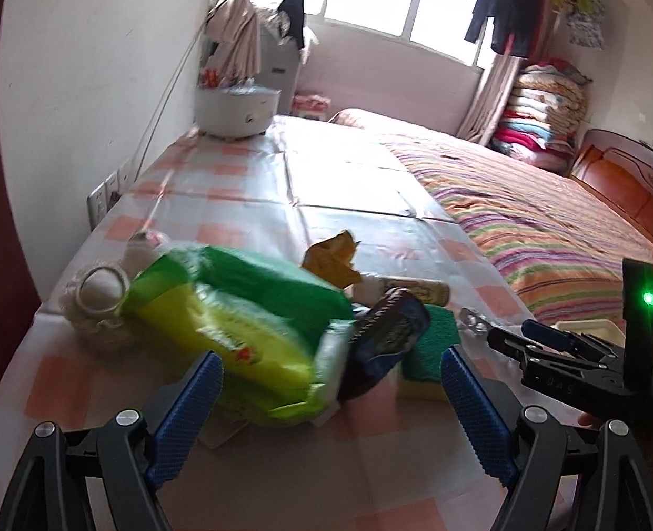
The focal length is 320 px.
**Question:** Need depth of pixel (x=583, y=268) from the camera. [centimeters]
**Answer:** 52.9 centimeters.

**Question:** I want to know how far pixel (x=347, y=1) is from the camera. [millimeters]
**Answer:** 2028 millimeters.

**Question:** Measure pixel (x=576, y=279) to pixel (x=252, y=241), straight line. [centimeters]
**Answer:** 59.1 centimeters.

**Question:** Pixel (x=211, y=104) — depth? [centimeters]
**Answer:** 61.2 centimeters.

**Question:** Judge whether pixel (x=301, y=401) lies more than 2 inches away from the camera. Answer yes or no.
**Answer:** Yes.

